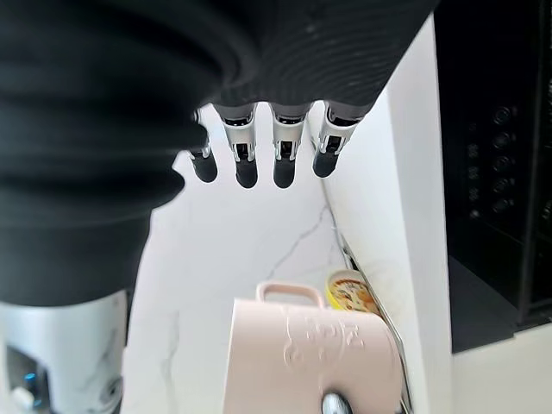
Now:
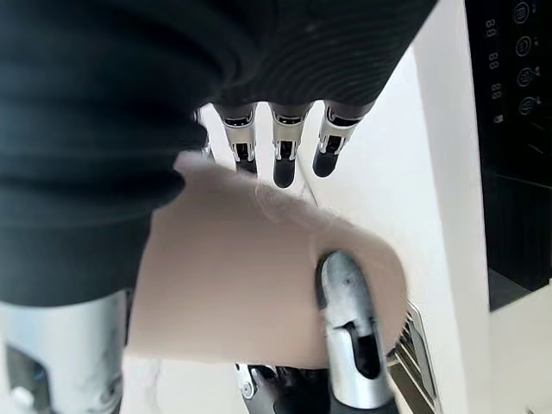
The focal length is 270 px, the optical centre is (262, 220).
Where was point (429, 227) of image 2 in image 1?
[403, 284]
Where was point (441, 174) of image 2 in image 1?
[409, 252]
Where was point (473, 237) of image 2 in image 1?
[436, 298]
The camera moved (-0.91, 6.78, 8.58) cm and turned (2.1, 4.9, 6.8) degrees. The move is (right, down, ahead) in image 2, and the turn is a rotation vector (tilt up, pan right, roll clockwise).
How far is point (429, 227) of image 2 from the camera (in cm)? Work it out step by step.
Match in image 1: (403, 284)
Lens distortion: small
Corrected for the turn = (403, 284) rotated by (-2.1, -4.9, -6.8) degrees = (383, 276)
Disparity in y = 276 - 227 = 49 px
Pixels from centre = 276 - 220 = 56 px
Depth = (focal length * move down - pixels from centre * move ahead) / disparity = (270 * 6.78 - 56 * 8.58) / 49 = (1830.6 - 480.48) / 49 = 1350.12 / 49 = 27.6 cm
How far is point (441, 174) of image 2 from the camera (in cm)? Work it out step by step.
Match in image 1: (409, 252)
Lens distortion: small
Corrected for the turn = (409, 252) rotated by (-2.1, -4.9, -6.8) degrees = (384, 245)
Disparity in y = 245 - 174 = 71 px
Pixels from centre = 245 - 220 = 25 px
Depth = (focal length * move down - pixels from centre * move ahead) / disparity = (270 * 6.78 - 25 * 8.58) / 71 = (1830.6 - 214.5) / 71 = 1616.1 / 71 = 22.8 cm
